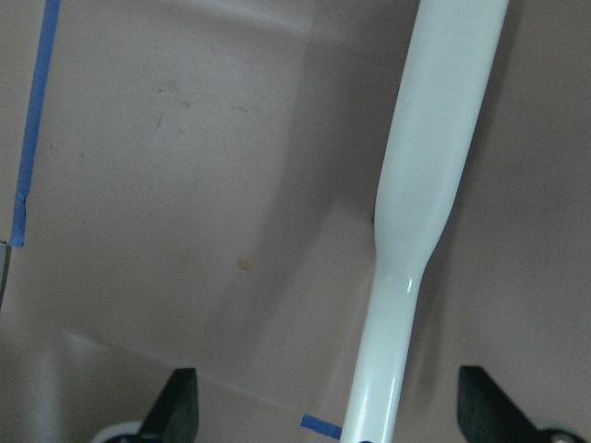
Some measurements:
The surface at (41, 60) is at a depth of 286 millimeters.
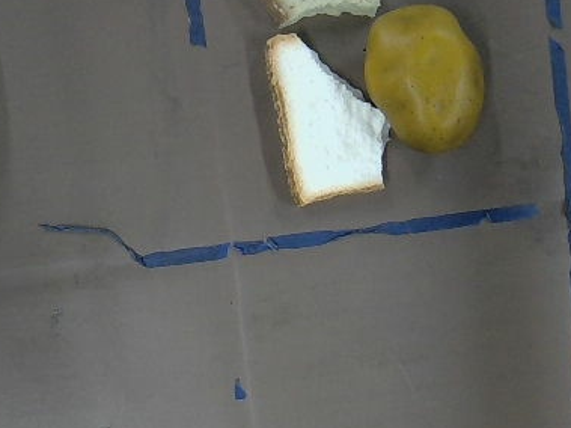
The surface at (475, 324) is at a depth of 489 millimeters.
